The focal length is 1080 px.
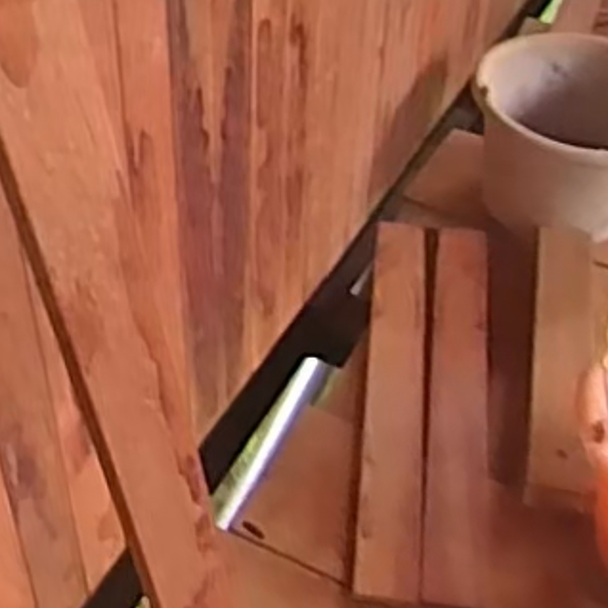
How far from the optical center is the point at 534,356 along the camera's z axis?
131.1 centimetres

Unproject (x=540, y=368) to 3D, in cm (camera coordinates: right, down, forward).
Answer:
(27.5, 7.4, 129.6)

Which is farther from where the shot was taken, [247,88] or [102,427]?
[247,88]

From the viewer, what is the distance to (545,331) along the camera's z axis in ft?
4.411

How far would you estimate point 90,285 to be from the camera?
19.90 inches

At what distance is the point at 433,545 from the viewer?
44.82 inches

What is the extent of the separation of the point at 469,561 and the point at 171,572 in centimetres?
54.0

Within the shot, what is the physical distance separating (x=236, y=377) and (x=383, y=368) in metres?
0.187

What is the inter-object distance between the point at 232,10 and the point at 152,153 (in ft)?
0.499

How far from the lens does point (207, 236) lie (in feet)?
3.351

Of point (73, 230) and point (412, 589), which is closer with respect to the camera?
point (73, 230)

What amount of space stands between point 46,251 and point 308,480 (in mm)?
753

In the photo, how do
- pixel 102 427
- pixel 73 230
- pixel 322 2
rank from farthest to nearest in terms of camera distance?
pixel 322 2 → pixel 102 427 → pixel 73 230

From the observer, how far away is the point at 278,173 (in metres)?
1.139

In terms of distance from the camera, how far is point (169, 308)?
3.299 ft

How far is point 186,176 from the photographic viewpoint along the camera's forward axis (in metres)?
0.929

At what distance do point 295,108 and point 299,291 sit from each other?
0.299 m

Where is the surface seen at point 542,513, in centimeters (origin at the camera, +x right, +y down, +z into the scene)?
(24.8, 21.9, 116.9)

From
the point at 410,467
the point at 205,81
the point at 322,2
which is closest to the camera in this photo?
the point at 205,81

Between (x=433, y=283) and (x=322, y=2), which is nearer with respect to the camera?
(x=322, y=2)

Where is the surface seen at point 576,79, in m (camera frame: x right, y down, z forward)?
(0.376, -0.312, 1.514)

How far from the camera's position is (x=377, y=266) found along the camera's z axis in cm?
141.9

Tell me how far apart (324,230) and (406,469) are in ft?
1.079
